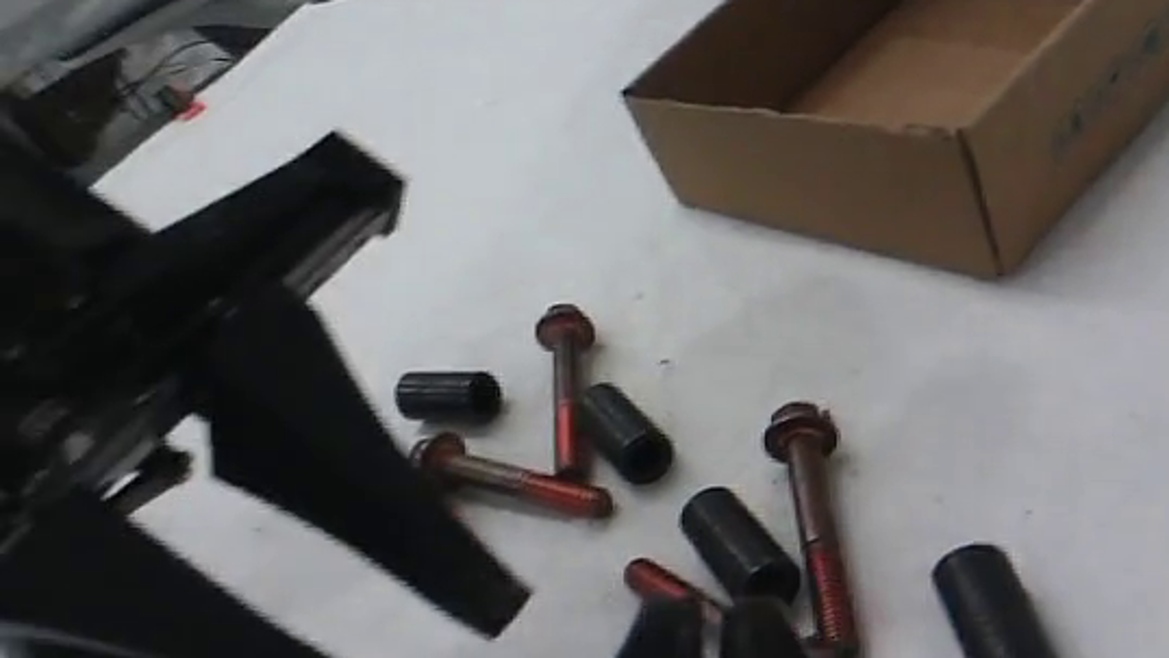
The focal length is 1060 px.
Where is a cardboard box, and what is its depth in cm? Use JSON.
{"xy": [957, 146], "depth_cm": 29.4}
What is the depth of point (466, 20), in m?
0.711
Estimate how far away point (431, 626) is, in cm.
32.3
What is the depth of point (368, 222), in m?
0.207
